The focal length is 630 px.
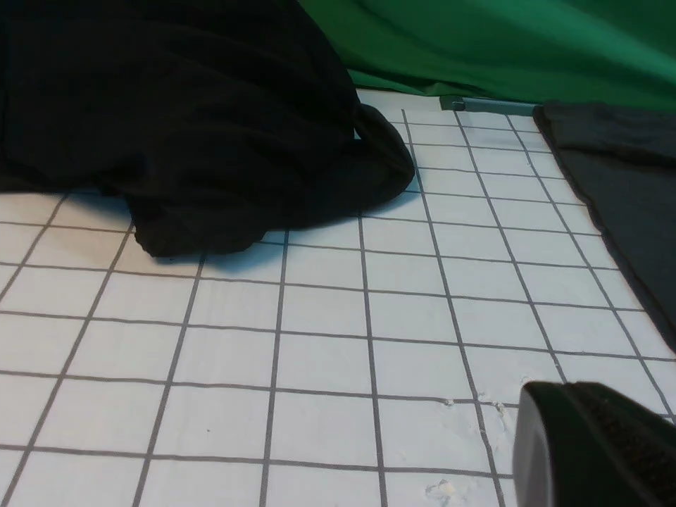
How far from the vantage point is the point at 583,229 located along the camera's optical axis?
0.433 metres

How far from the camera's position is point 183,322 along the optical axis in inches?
12.50

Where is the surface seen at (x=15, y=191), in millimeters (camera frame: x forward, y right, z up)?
(393, -199, 39)

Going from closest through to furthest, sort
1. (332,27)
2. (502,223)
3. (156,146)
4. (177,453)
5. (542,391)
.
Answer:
(542,391) → (177,453) → (156,146) → (502,223) → (332,27)

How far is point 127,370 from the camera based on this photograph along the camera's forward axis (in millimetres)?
290

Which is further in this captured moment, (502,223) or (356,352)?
(502,223)

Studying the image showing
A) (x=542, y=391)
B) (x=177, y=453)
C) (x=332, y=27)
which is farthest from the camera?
(x=332, y=27)

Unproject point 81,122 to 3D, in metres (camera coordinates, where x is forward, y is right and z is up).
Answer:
(0.354, -0.143, 0.073)

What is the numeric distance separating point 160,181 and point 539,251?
0.237 m

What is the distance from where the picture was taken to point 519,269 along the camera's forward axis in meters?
0.389

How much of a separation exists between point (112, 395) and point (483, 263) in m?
0.226

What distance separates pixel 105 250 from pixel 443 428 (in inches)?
8.20

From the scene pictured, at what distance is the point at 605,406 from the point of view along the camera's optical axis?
103 mm

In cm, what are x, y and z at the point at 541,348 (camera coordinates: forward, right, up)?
(33.3, 10.6, -5.0)

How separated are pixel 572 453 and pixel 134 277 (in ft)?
0.952

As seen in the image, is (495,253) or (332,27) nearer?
(495,253)

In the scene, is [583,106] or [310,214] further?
[583,106]

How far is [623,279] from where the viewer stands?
391mm

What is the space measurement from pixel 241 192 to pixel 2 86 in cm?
16.7

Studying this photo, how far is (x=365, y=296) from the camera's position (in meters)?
0.350

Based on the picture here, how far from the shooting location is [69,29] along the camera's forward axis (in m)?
0.363

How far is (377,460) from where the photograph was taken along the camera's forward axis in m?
0.266

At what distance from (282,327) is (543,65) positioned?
14.40 inches
